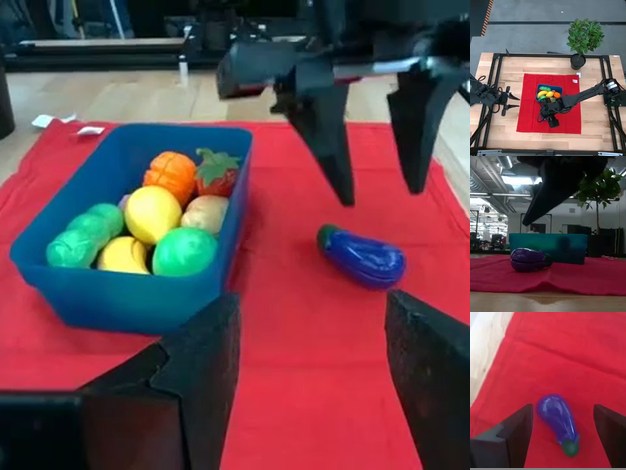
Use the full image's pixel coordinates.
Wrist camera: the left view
how much do we translate the arm in the plane normal to the approach direction to target the red cloth at (275, 331)
Use centimeters. Answer in JSON. Use signs: + is right and down. Answer: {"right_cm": -0.4, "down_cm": 9.5}
Quick check: fingertips to the red cloth at (275, 331), along the approach axis, how far? Use centimeters. Answer in JSON. Answer: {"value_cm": 14.2}
